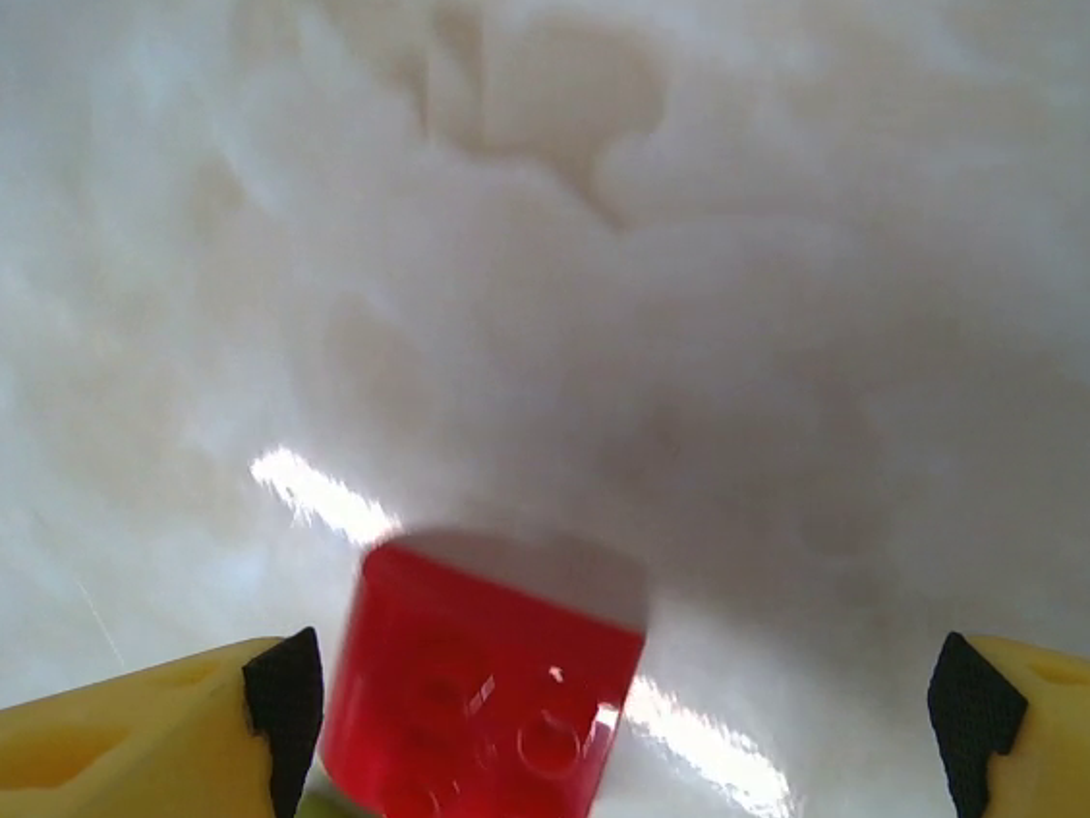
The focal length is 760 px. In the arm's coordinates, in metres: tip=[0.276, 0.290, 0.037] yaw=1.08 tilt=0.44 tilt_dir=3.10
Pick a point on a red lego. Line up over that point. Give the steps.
Red lego: at (478, 695)
Where the gripper would land: (655, 605)
Offset right in the picture ~ -0.023 m
Offset up in the picture ~ -0.009 m
Picture right, in the arm's axes = (cos(yaw), sin(yaw)) = (cos(1.08), sin(1.08)) = (0.471, 0.882)
Picture up, in the arm's axes = (-sin(yaw), cos(yaw)) = (-0.882, 0.471)
Move = offset right * picture right + offset up * picture up = -0.023 * (0.471, 0.882) + (-0.009) * (-0.882, 0.471) = (-0.003, -0.025) m
New position = tip + move = (0.276, 0.290) + (-0.003, -0.025) = (0.273, 0.265) m
Distance to move = sqrt((-0.003)**2 + (-0.025)**2) = 0.025 m
Already lined up (within 0.02 m)? 0.025 >= 0.02, so no
